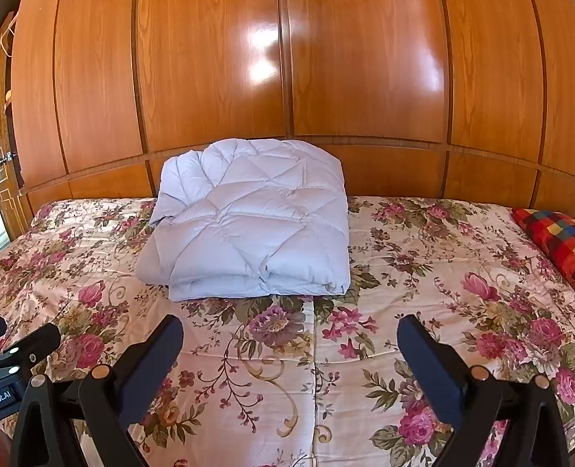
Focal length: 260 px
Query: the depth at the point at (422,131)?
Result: Roughly 0.536 meters.
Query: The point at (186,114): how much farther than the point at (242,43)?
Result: Just about 0.090 meters.
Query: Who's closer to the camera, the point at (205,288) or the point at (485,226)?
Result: The point at (205,288), by the look of it.
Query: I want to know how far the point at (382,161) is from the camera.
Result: Looks like 0.584 meters.
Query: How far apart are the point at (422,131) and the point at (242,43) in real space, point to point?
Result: My estimate is 0.467 meters.
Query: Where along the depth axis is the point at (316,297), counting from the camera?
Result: Estimated at 0.310 meters.
